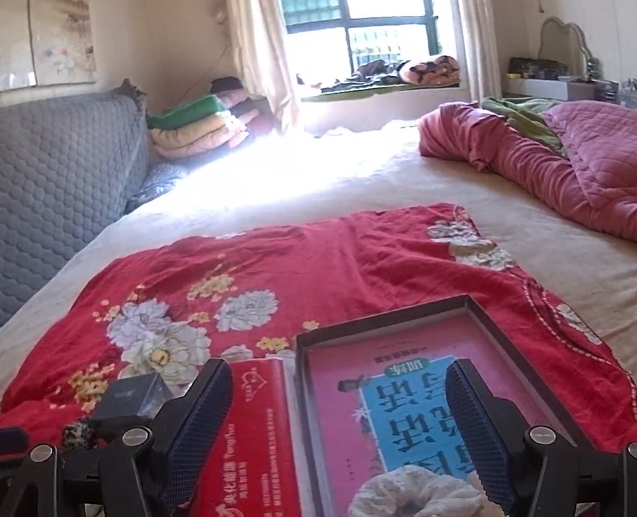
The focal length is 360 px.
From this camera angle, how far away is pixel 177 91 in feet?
8.239

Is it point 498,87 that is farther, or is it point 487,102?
point 498,87

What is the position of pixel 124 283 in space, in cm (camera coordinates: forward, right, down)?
(68.6, -41.5, 5.0)

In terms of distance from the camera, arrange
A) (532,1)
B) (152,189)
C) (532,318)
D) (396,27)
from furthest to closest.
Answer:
(396,27) → (532,1) → (152,189) → (532,318)

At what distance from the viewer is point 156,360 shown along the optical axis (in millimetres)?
456

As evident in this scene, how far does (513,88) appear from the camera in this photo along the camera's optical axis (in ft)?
8.326

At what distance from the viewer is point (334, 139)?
1782 millimetres

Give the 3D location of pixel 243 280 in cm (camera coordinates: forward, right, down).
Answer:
(63.0, -13.5, 3.9)

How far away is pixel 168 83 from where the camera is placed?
2494mm

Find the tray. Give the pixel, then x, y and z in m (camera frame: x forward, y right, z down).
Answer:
(315,428), at (0.320, -0.005, 0.165)

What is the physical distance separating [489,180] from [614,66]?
2.162 metres

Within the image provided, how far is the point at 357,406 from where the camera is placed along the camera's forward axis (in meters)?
0.338

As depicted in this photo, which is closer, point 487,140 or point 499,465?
point 499,465

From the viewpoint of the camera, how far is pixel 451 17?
7.901ft

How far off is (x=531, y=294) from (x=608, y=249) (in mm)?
254

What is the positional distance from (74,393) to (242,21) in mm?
2738

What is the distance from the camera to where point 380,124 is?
9.309 ft

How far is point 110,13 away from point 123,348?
2.352 m
